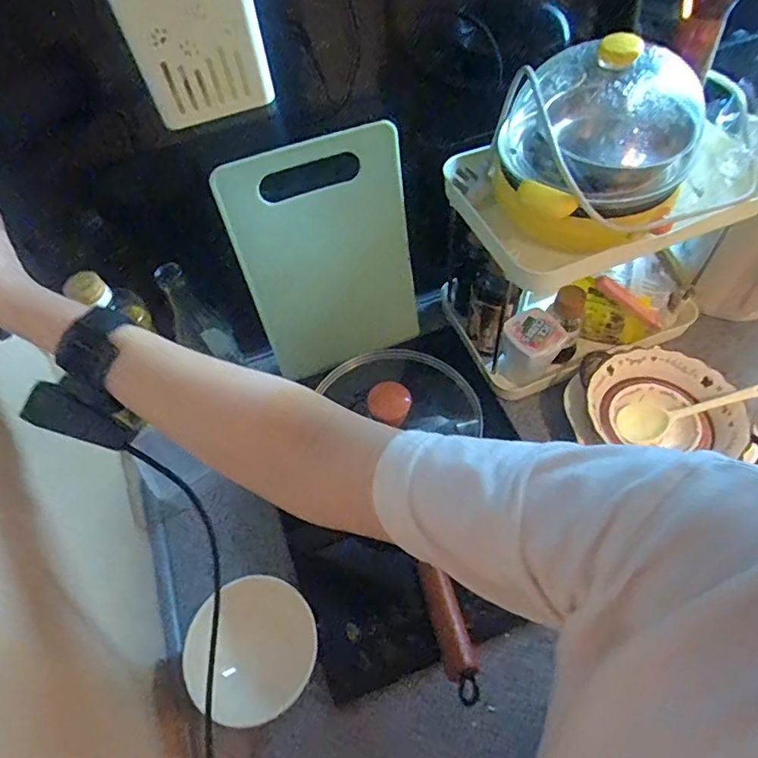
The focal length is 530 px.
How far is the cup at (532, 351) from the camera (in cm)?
65.1
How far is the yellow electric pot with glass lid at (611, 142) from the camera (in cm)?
49.4
